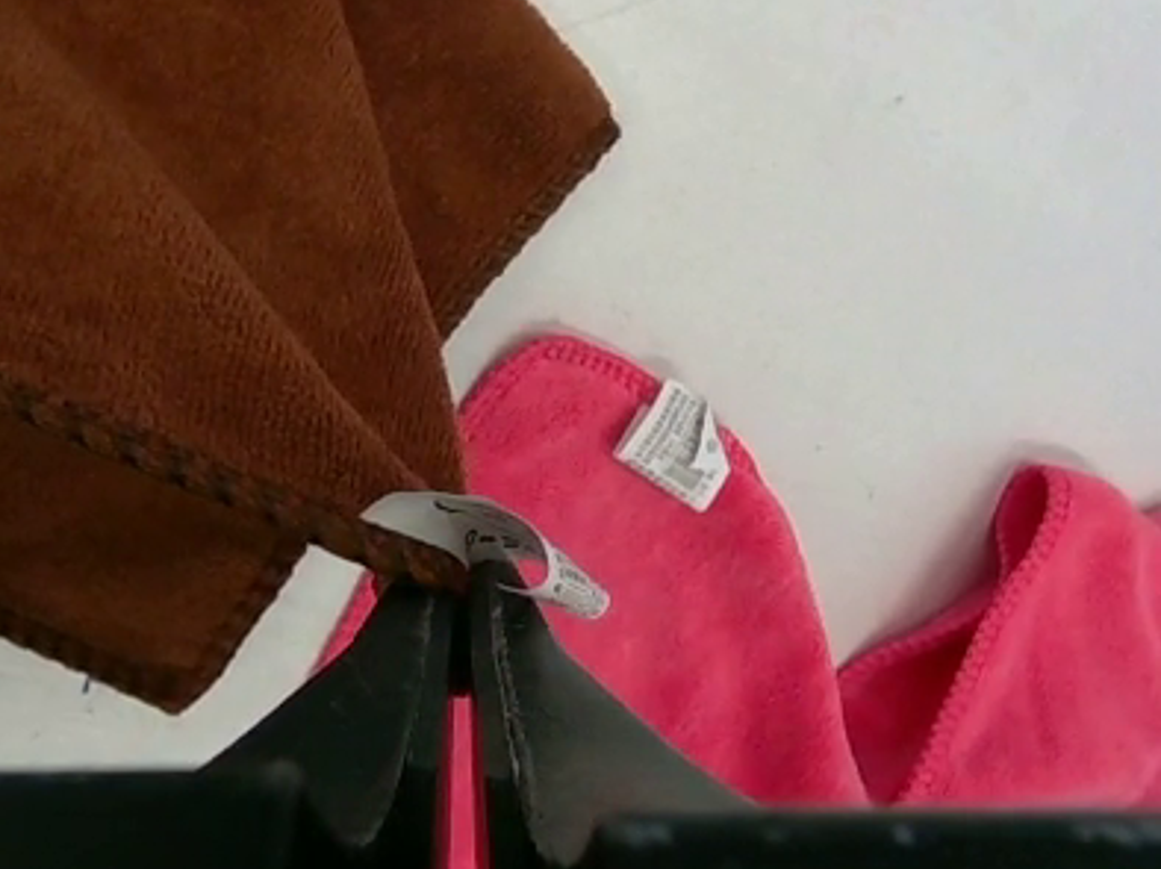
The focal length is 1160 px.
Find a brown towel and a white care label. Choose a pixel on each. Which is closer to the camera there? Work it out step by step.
Brown towel: pixel (30, 136), depth ≈ 17.2 cm
White care label: pixel (673, 449), depth ≈ 24.6 cm
Depths: 17.2 < 24.6
Closer to the camera: brown towel
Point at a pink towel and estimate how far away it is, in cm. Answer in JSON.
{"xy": [1106, 676], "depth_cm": 31.3}
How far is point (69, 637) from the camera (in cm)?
19.5
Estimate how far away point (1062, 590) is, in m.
0.309
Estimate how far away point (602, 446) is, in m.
0.247
